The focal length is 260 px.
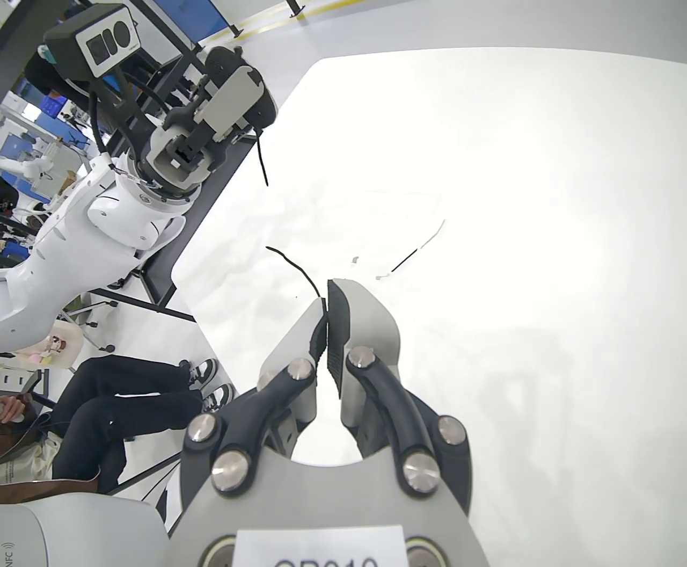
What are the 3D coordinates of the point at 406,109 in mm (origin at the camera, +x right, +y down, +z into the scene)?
(109, -258, 381)

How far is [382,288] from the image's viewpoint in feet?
0.98

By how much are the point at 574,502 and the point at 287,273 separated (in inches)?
14.53

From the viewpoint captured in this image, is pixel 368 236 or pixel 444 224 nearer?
pixel 444 224

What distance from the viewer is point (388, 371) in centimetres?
7.5

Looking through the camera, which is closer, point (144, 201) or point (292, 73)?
point (144, 201)

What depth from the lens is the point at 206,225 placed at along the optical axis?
556 millimetres

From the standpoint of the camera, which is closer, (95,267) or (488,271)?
(488,271)

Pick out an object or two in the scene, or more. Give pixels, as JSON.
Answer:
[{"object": "short black strip", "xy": [260, 160]}]

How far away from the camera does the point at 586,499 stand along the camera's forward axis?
15.8 centimetres

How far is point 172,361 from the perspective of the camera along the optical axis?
131.6cm

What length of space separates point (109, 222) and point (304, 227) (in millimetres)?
237

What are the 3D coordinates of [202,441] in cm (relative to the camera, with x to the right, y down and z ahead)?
(-3.3, 4.0, 6.3)

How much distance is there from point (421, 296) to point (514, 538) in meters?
0.20

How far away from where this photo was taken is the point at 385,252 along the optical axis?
0.31m

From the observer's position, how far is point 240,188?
539 millimetres

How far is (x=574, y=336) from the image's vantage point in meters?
0.20

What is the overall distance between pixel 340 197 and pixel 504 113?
9.16 inches
